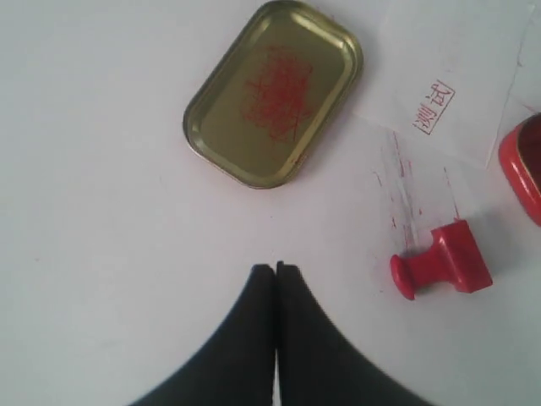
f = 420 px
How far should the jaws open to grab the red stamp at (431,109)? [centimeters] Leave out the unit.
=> 1.5
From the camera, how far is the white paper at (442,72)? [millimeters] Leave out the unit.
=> 306
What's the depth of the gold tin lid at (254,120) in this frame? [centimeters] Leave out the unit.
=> 28.6
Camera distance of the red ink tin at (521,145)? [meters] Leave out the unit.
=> 0.281
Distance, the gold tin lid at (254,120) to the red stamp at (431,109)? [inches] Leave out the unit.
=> 5.0
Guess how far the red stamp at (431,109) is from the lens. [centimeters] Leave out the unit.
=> 29.8
